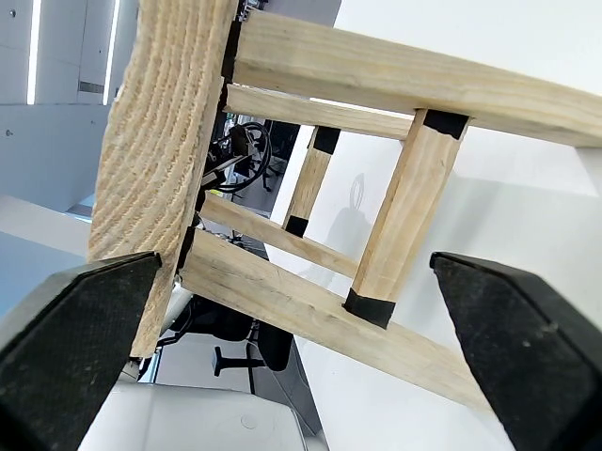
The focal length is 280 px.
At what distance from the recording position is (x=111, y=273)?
2.91 inches

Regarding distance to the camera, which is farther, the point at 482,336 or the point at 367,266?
the point at 367,266

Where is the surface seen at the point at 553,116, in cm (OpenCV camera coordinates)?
(9.7, -4.8, 10.7)

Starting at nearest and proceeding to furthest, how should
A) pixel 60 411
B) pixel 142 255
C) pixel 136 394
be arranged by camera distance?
pixel 60 411 < pixel 142 255 < pixel 136 394

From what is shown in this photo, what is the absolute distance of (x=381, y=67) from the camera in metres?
0.093

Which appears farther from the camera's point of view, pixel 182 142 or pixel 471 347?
pixel 182 142

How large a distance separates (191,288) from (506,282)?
0.103 metres

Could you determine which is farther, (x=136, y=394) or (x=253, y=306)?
(x=136, y=394)

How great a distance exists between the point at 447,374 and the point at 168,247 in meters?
0.141

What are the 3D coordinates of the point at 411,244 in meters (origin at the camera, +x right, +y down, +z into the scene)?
(0.048, 0.000, 0.121)

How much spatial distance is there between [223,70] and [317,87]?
33mm

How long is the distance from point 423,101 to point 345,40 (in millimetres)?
34

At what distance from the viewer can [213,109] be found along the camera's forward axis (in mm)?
101

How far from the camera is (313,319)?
0.120 m

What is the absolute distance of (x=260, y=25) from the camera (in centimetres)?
9.3

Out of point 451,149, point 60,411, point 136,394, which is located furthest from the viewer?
point 136,394

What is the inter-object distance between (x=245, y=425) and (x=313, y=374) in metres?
0.135

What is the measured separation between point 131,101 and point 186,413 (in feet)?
1.037

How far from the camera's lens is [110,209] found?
0.104 m

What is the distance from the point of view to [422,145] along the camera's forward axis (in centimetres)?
11.1

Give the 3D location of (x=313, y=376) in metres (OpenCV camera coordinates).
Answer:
(0.024, 0.197, 0.425)

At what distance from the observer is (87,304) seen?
2.59 inches

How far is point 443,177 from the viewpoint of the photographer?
0.115m
